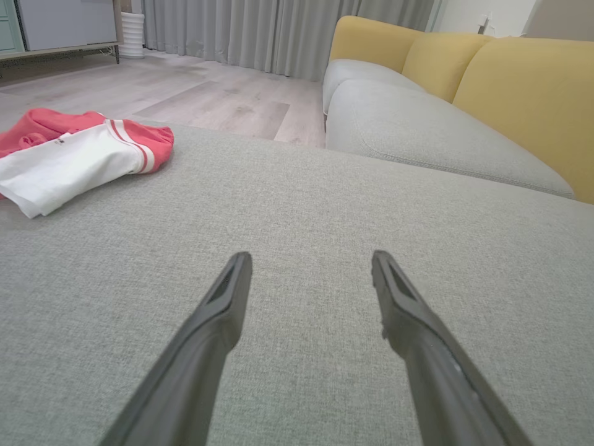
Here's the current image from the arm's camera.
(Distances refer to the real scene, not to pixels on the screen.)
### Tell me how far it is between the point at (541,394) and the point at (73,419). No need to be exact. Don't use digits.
Two hundred sixty-five millimetres.

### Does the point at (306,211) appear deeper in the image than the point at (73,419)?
Yes.

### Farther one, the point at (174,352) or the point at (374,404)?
The point at (374,404).

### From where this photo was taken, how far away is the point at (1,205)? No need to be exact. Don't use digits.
Two hundred forty-nine millimetres.

